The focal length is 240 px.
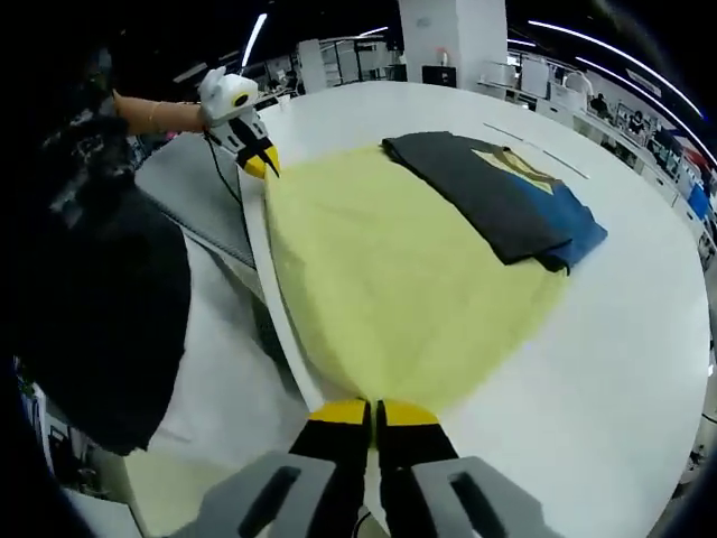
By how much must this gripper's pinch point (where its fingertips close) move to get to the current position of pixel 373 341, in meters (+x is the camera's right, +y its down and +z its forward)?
(-0.008, -0.022, 0.009)

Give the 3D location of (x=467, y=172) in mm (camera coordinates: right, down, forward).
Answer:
(127, -146, 260)

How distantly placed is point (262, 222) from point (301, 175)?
0.300 ft

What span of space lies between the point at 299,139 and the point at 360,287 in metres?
0.487

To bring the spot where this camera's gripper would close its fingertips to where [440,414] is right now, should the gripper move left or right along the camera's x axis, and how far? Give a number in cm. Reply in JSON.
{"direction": "right", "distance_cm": 2.9}

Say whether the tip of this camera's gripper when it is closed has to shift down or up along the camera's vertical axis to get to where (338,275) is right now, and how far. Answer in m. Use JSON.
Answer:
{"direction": "up", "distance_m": 0.063}

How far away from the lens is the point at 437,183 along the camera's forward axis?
25.1cm

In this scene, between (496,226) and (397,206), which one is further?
(397,206)

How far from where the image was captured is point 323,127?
0.503 m

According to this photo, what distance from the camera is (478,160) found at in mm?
277

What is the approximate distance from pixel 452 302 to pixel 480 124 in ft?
1.732

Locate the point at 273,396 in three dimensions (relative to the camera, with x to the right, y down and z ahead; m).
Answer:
(-0.090, 0.106, 0.195)

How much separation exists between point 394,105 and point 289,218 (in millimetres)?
625

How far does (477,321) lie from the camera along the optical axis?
0.142 metres

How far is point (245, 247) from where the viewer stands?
0.819 feet

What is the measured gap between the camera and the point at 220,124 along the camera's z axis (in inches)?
9.10

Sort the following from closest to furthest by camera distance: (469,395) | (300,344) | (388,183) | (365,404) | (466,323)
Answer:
1. (365,404)
2. (469,395)
3. (466,323)
4. (300,344)
5. (388,183)

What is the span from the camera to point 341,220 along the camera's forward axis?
21.4cm

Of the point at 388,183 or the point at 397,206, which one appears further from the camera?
the point at 388,183

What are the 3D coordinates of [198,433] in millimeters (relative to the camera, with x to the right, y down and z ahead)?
(-124, 108, 113)

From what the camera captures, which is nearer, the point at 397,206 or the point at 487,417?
the point at 487,417

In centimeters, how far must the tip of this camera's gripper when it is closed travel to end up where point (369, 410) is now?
3.7

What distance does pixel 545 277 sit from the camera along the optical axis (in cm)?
16.5

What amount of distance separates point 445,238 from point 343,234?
87 mm

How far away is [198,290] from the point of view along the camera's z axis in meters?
0.161

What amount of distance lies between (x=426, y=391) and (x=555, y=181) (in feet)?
1.199

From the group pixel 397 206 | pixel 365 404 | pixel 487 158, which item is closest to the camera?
pixel 365 404
